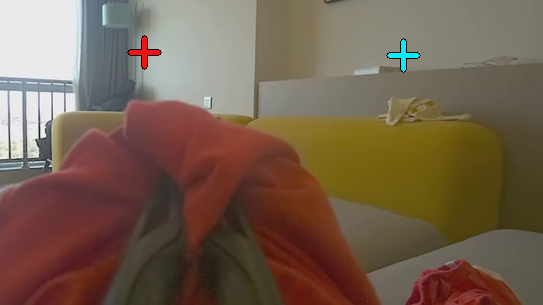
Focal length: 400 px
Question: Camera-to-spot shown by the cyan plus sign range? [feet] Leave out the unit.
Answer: 6.8

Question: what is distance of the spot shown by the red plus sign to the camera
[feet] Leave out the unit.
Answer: 11.2

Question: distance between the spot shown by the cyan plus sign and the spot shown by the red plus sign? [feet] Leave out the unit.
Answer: 7.4

